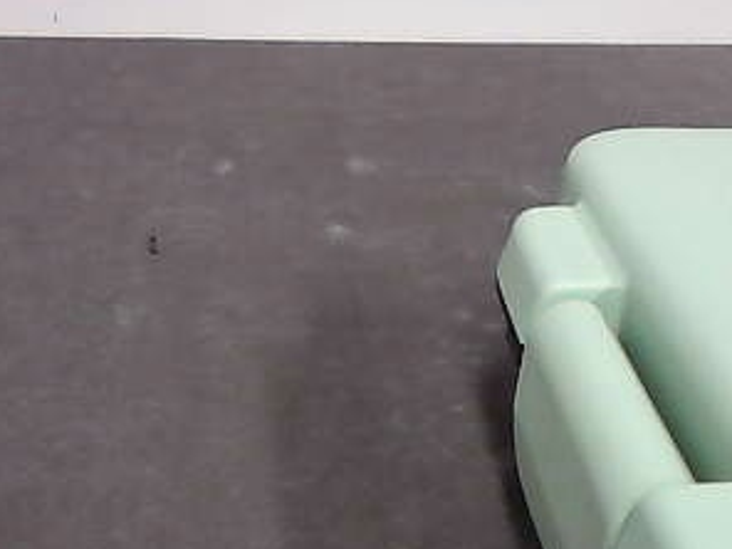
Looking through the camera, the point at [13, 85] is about 62.1 cm away.
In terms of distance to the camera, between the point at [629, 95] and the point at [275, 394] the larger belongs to the point at [629, 95].
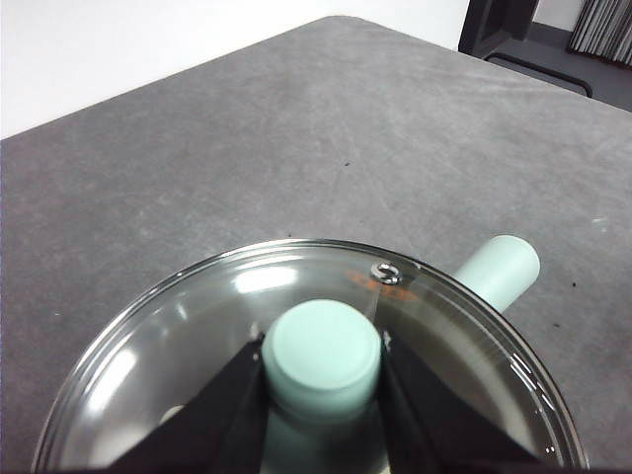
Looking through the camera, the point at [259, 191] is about 44.6 cm away.
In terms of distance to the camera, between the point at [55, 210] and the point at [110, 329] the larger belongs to the point at [55, 210].
